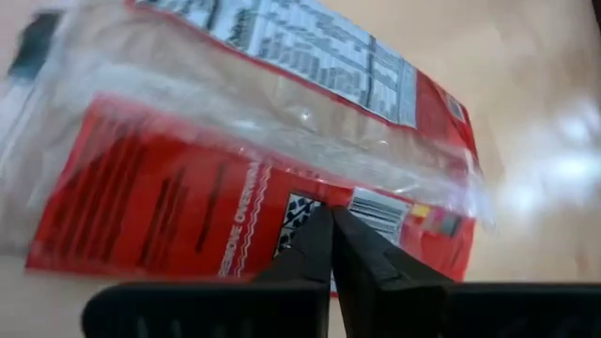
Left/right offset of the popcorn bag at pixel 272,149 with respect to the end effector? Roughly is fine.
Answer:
19 mm left, approximately.
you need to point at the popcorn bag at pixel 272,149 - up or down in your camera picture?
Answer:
Go up to aim at the popcorn bag at pixel 272,149.
